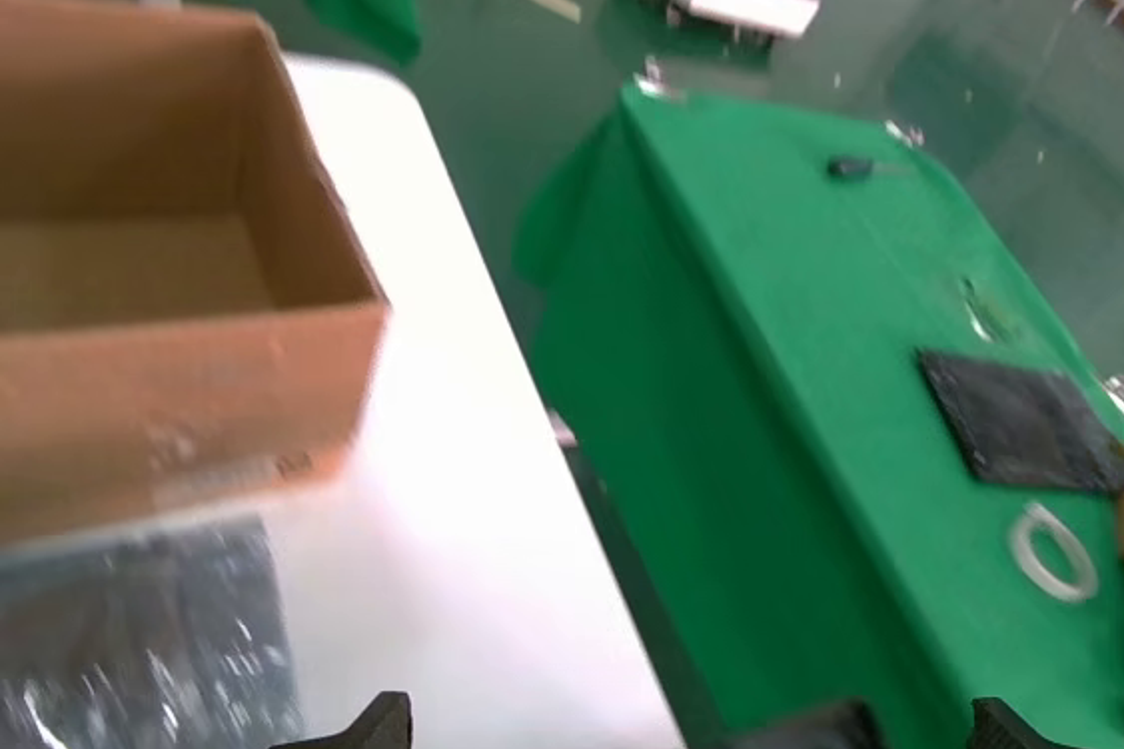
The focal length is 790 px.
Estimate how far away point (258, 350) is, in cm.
35.4
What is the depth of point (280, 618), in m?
0.415
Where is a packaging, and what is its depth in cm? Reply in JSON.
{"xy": [192, 306], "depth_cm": 51.9}
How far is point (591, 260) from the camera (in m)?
1.030
